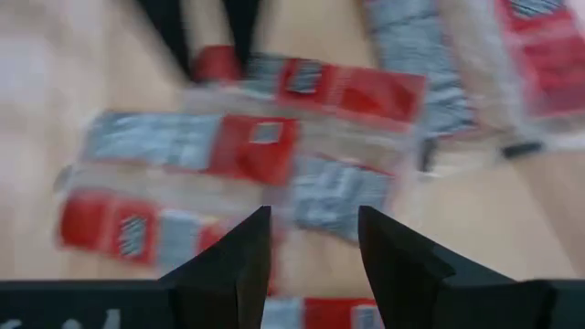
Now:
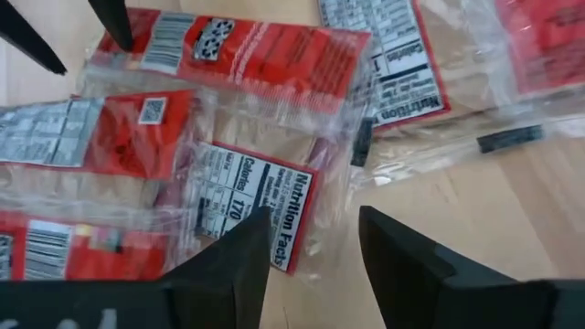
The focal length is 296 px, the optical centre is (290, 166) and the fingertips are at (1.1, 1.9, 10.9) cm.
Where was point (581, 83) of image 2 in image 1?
[573, 113]
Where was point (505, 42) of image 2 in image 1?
[519, 84]
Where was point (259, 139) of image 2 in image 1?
[349, 152]
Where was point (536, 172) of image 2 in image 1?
[542, 174]
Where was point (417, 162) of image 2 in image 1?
[456, 165]
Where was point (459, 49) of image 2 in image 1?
[486, 87]
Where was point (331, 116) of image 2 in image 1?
[401, 136]
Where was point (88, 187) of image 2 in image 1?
[214, 186]
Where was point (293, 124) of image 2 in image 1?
[375, 141]
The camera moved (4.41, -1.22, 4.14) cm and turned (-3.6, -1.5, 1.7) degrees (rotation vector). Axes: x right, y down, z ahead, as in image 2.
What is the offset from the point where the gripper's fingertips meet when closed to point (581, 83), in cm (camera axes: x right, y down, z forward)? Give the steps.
Same point in image 1: (573, 113)
Lens distortion: small
Without the rotation = (573, 113) rotated by (3.6, 1.5, -1.7) degrees = (590, 83)
Shift in x = 590 - 581 = 9 px, too small to triangulate
Depth ≈ 10.2 cm
Right of the camera = (x - centre x) × depth / focal length = (581 - 290) × 10.2 / 296 = 10.0 cm
Down from the camera = (y - centre y) × depth / focal length = (83 - 166) × 10.2 / 296 = -2.9 cm
From the fingertips = (right, down, depth) - fingertips = (10.0, -2.9, 10.2) - (1.1, 1.9, 10.9) = (8.9, -4.8, -0.7) cm
Would closing now pinch that exact spot? no
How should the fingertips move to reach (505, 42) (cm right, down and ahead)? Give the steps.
Same point in image 1: (519, 84)
Lens distortion: small
Without the rotation = (519, 84) rotated by (3.6, 1.5, -1.7) degrees = (534, 54)
Shift in x = 534 - 505 = 29 px
Pixels from centre = 534 - 290 = 244 px
Depth = (focal length × move right - pixels from centre × move ahead) / shift = (296 × 4.41 - 244 × 4.14) / 29 = (1305.36 - 1010.16) / 29 = 295.2 / 29 = 10.2 cm
Right of the camera = (x - centre x) × depth / focal length = (505 - 290) × 10.2 / 296 = 7.4 cm
Down from the camera = (y - centre y) × depth / focal length = (42 - 166) × 10.2 / 296 = -4.3 cm
From the fingertips = (right, down, depth) - fingertips = (7.4, -4.3, 10.2) - (1.1, 1.9, 10.9) = (6.3, -6.2, -0.7) cm
Would closing now pinch that exact spot? no
